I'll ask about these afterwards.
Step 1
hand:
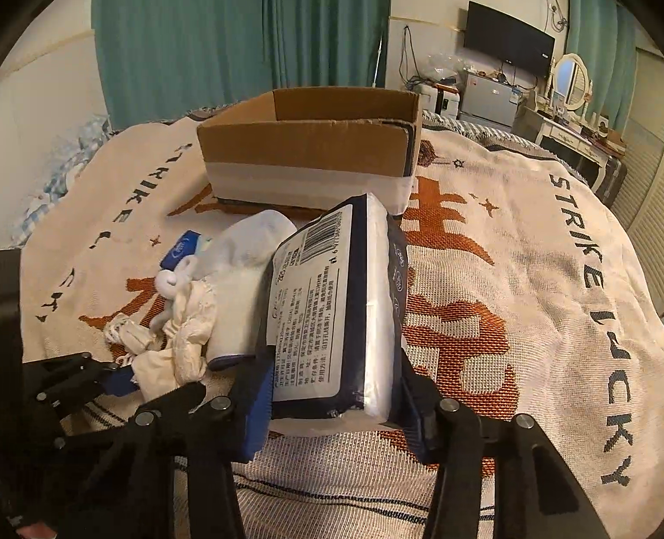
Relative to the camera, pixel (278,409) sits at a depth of 3.7 in.
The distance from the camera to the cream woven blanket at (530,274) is 9.1 in.
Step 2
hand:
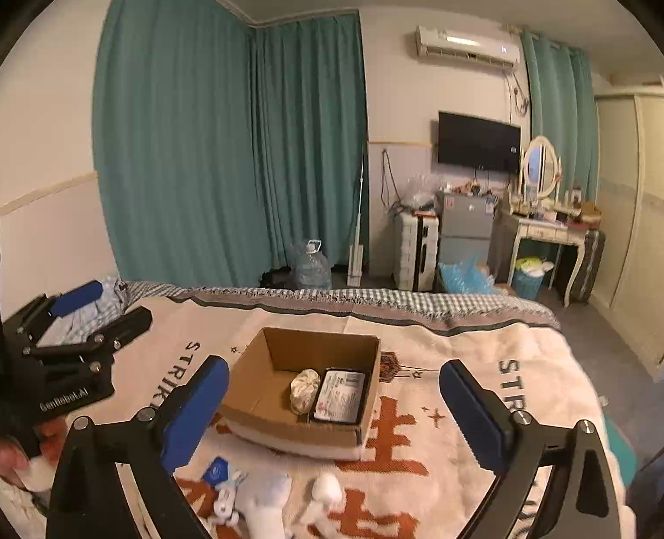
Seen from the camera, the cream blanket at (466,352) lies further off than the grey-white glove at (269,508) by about 10.4 in.
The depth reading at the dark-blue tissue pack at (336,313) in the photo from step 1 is 4.0 in.
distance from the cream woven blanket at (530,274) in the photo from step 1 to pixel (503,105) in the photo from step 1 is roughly 69.1 in
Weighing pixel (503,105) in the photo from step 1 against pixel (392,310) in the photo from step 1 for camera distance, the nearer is pixel (392,310) in the photo from step 1.
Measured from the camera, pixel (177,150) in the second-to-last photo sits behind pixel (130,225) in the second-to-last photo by 4.9 in.
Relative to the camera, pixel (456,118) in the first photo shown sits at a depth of 55.9 in.
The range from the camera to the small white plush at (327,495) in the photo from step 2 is 9.9 in.
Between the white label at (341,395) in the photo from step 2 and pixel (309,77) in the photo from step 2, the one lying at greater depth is pixel (309,77) in the photo from step 2.
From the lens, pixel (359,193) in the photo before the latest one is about 9.2 in away.
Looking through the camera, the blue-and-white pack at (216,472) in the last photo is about 11.4 in away.
